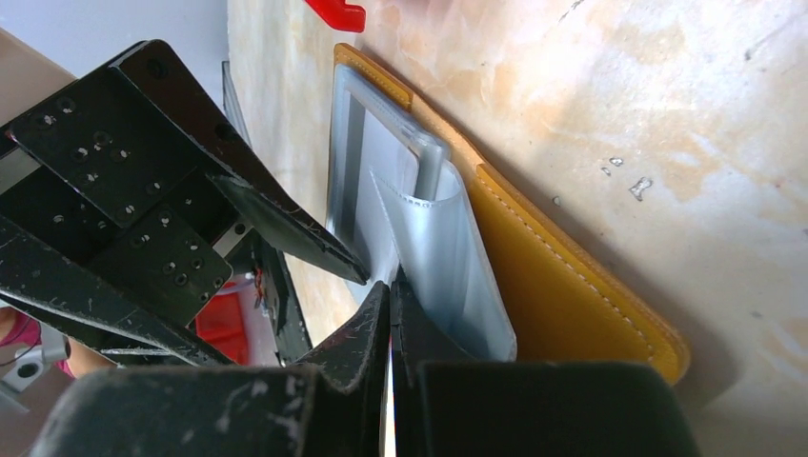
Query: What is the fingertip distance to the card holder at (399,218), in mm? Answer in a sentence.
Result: The gap between the jaw tips and the card holder at (399,218) is about 35 millimetres.
